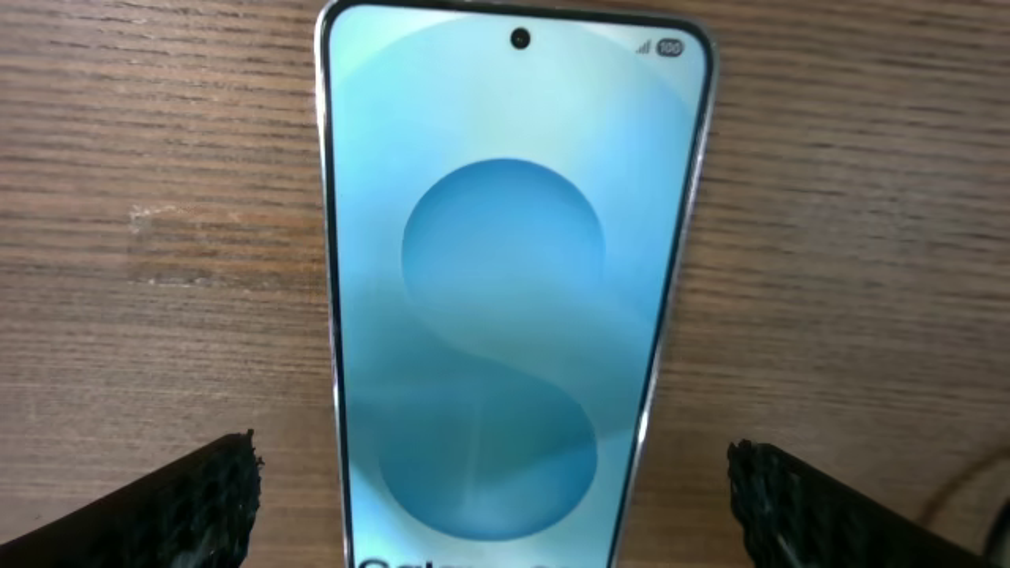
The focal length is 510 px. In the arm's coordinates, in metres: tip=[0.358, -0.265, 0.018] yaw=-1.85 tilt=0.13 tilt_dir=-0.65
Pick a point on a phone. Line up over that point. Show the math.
Phone: at (513, 115)
Spot straight below the gripper: (497, 403)
Error right in the picture: about 0.002 m
Error up in the picture: about 0.061 m
Picture right, in the arm's axes = (cos(yaw), sin(yaw)) = (cos(-1.85), sin(-1.85)) = (-0.276, -0.961)
Picture up, in the arm's axes = (-sin(yaw), cos(yaw)) = (0.961, -0.276)
Move = error right * picture right + error up * picture up = 0.002 * (-0.276, -0.961) + 0.061 * (0.961, -0.276) = (0.058, -0.019) m
Target = tip + move = (0.358, -0.265) + (0.058, -0.019) = (0.416, -0.284) m
Distance to move = sqrt(0.058^2 + (-0.019)^2) = 0.061 m
Lined up already (within 0.02 m)? 0.061 >= 0.02, so no
